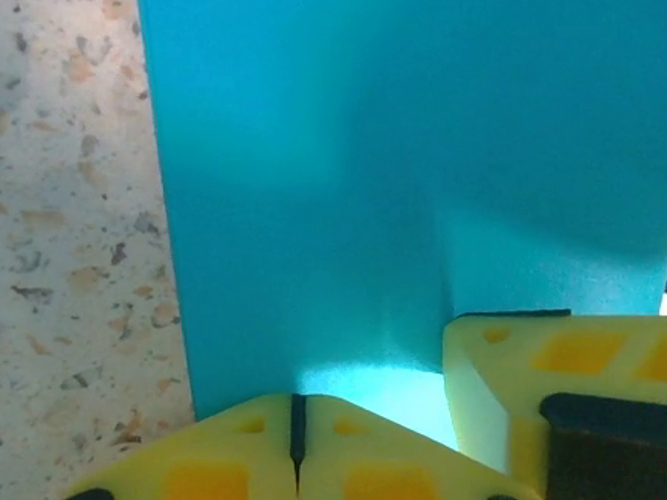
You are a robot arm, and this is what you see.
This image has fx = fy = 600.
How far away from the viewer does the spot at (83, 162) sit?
Maybe 2.5 in.

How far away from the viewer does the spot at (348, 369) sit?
Maybe 3.9 in.

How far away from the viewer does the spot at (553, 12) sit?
Maybe 4.1 in.

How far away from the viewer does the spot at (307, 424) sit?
Maybe 3.2 in.

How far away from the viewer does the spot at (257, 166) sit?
Maybe 3.1 in.

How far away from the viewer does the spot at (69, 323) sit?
Maybe 2.8 in.

